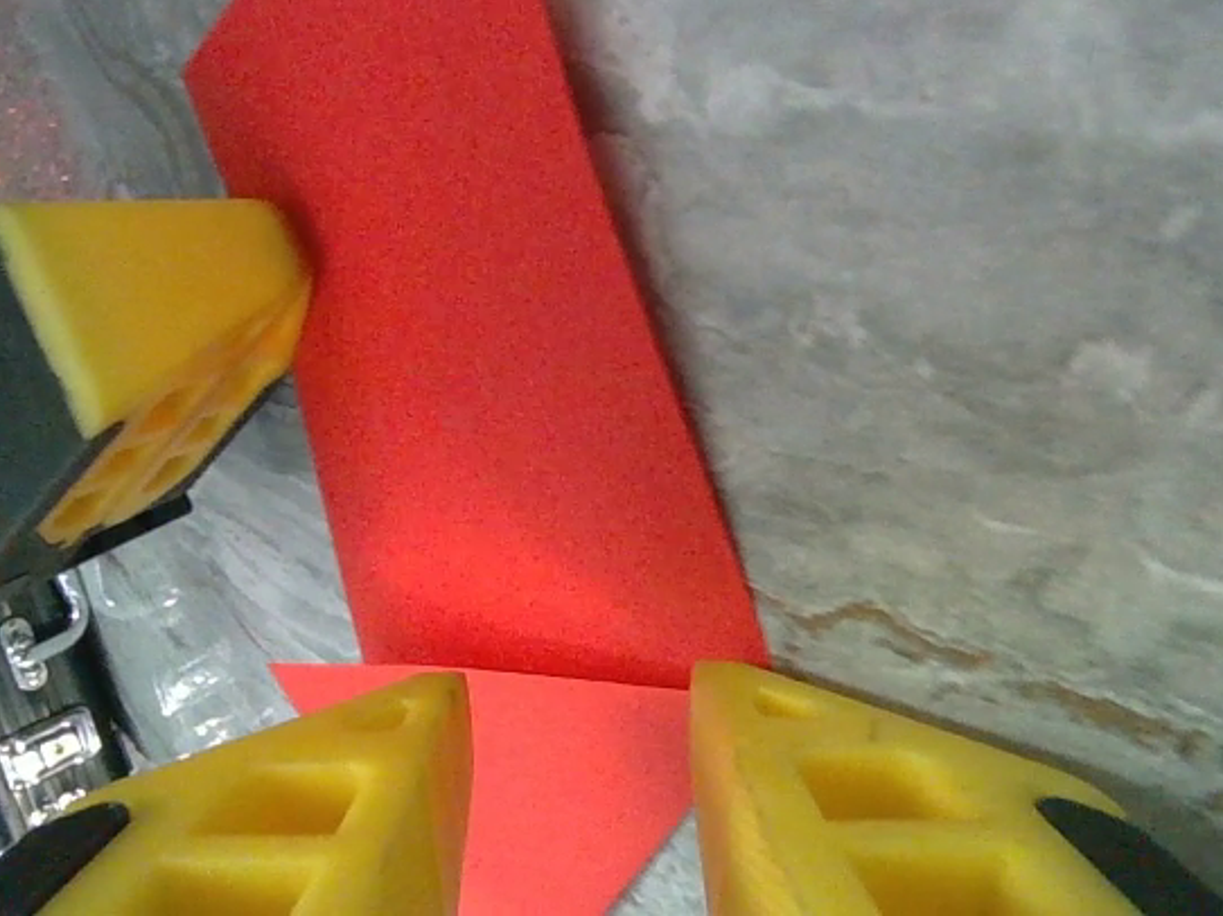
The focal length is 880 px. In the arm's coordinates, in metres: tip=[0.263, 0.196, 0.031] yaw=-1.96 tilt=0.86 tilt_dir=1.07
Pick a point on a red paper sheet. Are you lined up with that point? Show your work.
Red paper sheet: at (526, 520)
Going straight down, the gripper lands at: (679, 648)
Offset right in the image: about -0.027 m
Offset up in the image: about 0.006 m
Image right, in the arm's axes = (cos(yaw), sin(yaw)) = (cos(-1.96), sin(-1.96)) = (-0.379, -0.925)
Image up, in the arm's axes = (-sin(yaw), cos(yaw)) = (0.925, -0.379)
Move = offset right * image right + offset up * image up = -0.027 * (-0.379, -0.925) + 0.006 * (0.925, -0.379) = (0.016, 0.023) m
Goal = tip + move = (0.263, 0.196) + (0.016, 0.023) = (0.279, 0.219) m
Length of the move = sqrt(0.016^2 + 0.023^2) = 0.028 m
Lined up (within 0.02 m)? 0.028 >= 0.02, so no
